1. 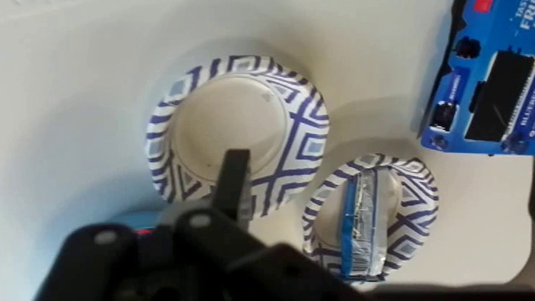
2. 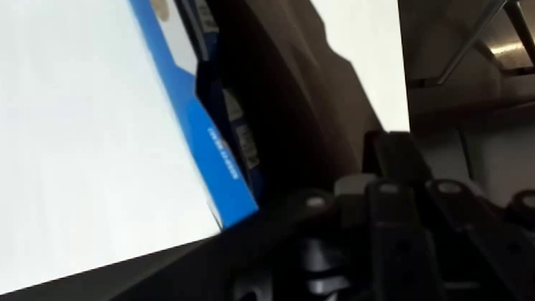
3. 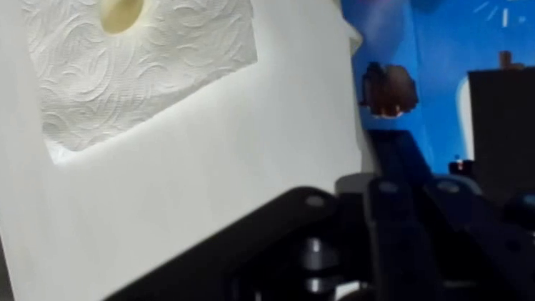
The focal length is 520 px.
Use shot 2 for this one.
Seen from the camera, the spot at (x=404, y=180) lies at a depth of 0.13 meters.
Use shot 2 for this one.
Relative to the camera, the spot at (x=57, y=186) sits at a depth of 0.36 meters.
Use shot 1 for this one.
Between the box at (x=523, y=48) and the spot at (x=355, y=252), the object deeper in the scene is the spot at (x=355, y=252).
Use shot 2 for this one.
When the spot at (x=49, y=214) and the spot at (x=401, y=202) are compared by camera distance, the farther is the spot at (x=49, y=214).
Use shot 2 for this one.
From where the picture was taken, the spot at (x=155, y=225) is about 0.39 meters away.
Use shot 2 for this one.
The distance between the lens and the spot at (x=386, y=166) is 0.14 meters.
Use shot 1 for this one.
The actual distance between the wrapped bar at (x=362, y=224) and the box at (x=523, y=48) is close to 0.22 meters.
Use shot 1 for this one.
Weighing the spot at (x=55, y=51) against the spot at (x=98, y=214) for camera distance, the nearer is the spot at (x=55, y=51).
